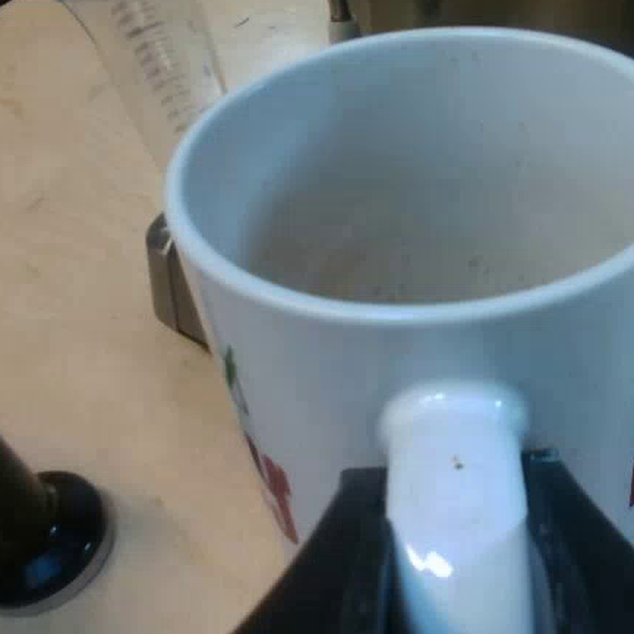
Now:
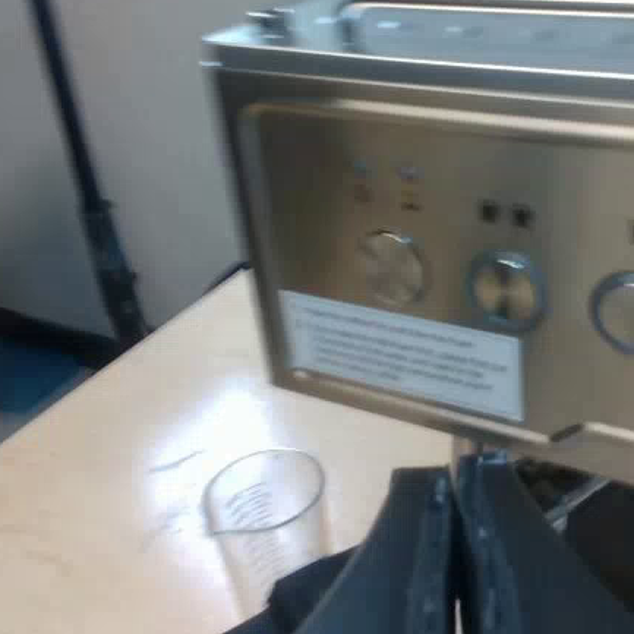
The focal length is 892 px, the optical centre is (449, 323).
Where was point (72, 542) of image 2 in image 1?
[34, 90]
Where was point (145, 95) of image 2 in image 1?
out of view
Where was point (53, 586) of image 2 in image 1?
[8, 122]
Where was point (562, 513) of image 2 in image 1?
out of view
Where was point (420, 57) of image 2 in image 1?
out of view
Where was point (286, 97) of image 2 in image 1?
out of view
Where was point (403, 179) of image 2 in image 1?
out of view
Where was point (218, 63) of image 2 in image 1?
out of view
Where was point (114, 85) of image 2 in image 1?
out of view
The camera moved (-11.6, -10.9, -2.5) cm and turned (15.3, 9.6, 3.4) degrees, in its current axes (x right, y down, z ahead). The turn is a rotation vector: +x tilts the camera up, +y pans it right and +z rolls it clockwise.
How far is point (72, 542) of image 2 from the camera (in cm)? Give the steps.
Match in image 1: (34, 90)
Lens distortion: small
Corrected for the turn = (34, 90) rotated by (-15.3, -9.6, -3.4) degrees = (-156, 354)
Parallax in x = -156 - 72 = -228 px
Pixels from centre = -156 - 449 = -605 px
Depth = (focal length * move right - pixels from centre * move ahead) / parallax = (892 * (-11.6) - (-605) * (-2.5)) / (-228) = (-10347.2 - 1512.5) / (-228) = -11859.7 / (-228) = 52.0 cm
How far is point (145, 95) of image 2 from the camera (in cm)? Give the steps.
Match in image 1: out of view, so can't triangulate
Estimated depth: about 135.1 cm
